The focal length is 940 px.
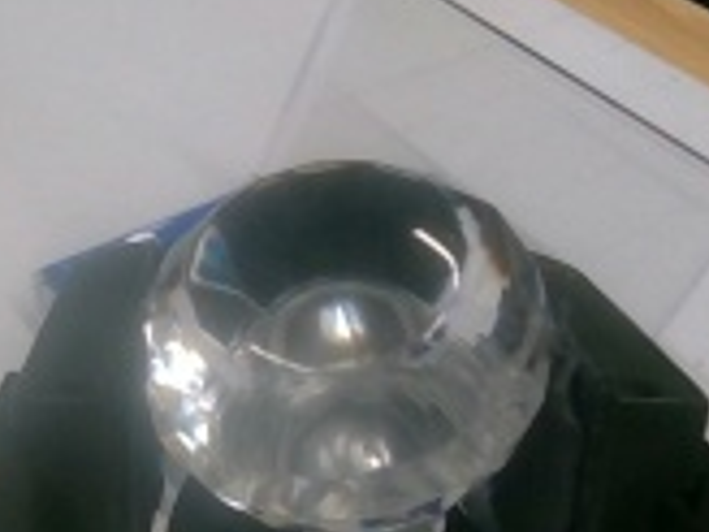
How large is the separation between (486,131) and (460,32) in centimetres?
2.9

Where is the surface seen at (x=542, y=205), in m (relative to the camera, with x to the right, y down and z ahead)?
(0.050, -0.016, 0.262)

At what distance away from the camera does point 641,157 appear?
242 millimetres

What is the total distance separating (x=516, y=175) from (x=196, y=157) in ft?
0.450

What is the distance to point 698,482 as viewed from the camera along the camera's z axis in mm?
78

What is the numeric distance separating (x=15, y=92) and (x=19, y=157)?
0.042 meters

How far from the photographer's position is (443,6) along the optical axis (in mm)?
273

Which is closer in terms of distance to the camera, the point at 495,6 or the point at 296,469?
the point at 296,469

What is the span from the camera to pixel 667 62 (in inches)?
18.95

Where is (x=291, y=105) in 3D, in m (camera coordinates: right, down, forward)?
(-0.021, -0.052, 0.311)

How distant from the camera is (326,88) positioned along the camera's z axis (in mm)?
302

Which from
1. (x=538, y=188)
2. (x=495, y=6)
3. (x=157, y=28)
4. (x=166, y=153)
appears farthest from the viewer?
(x=495, y=6)

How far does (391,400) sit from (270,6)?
389mm

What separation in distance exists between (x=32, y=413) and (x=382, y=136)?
0.228m

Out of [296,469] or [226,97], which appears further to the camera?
[226,97]

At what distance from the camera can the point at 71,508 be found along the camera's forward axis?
0.242ft

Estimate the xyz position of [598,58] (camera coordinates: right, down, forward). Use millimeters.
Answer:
(109, -94, 444)

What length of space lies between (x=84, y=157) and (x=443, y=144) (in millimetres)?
143

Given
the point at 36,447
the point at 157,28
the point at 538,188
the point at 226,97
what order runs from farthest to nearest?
1. the point at 157,28
2. the point at 226,97
3. the point at 538,188
4. the point at 36,447

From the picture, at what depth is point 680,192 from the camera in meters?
0.237

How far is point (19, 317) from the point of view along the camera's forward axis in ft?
0.930

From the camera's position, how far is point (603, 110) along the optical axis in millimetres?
247
